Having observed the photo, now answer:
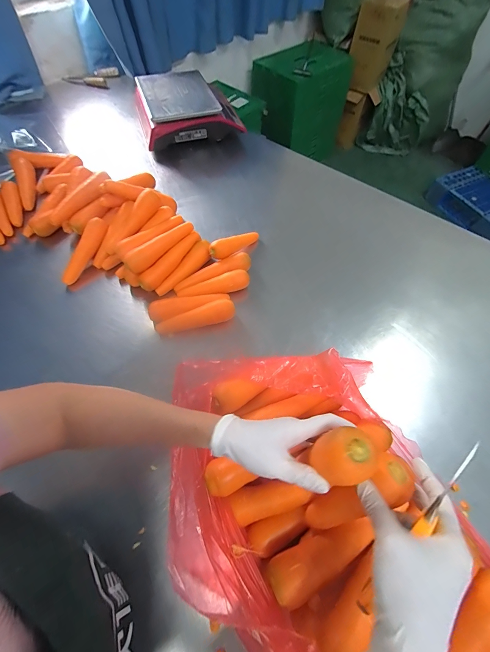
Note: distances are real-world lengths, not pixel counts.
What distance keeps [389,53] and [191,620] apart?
106.93 inches

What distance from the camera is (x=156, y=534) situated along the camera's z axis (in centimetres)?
40.7

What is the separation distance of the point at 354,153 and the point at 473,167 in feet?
2.757

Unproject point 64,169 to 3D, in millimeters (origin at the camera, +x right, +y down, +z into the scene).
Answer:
(-511, -443, 777)

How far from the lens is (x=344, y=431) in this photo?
10.05 inches

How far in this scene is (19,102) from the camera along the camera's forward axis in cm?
101.6

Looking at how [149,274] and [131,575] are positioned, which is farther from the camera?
[149,274]

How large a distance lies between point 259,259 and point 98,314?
399 millimetres

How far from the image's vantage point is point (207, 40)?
1427mm

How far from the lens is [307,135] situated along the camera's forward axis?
189.6cm

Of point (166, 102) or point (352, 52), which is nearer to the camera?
point (166, 102)

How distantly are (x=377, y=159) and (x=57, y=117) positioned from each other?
2275 mm

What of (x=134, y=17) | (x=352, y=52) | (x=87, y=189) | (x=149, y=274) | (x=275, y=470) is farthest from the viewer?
(x=352, y=52)

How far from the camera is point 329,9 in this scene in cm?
169.7

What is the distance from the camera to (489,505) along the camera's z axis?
1.470 feet

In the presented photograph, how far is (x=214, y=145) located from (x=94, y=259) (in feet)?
1.843

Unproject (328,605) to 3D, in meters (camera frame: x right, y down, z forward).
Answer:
(0.092, 0.310, 0.305)

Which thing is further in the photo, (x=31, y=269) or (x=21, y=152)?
(x=21, y=152)

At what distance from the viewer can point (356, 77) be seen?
5.822 feet

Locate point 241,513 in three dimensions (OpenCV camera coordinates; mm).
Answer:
(-5, 264, 386)

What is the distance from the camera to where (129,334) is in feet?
1.908

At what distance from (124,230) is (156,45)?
4.540 ft

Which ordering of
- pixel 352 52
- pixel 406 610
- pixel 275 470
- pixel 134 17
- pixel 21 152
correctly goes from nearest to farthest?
1. pixel 406 610
2. pixel 275 470
3. pixel 21 152
4. pixel 134 17
5. pixel 352 52
